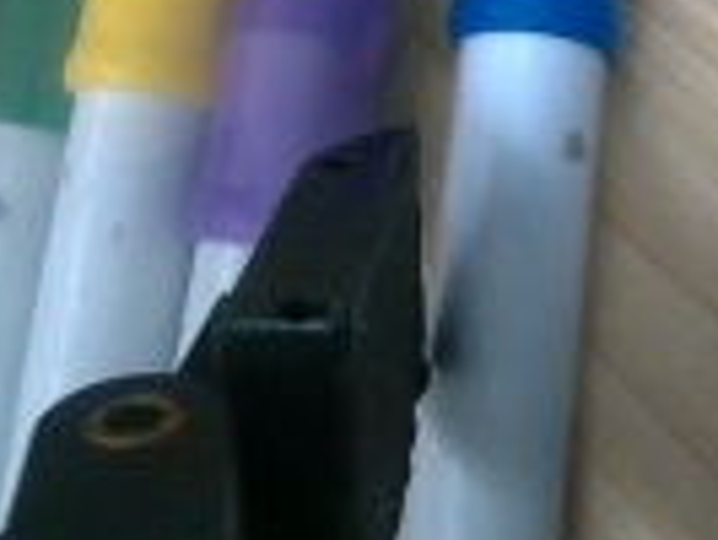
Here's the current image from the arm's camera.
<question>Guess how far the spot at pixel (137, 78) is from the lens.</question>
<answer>12 centimeters</answer>
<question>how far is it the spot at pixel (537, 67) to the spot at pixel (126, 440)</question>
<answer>6 centimeters</answer>
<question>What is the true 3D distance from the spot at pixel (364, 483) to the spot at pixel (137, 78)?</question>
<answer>6 centimeters</answer>
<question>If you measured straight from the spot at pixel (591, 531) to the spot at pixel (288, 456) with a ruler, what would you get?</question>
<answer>5 centimeters</answer>
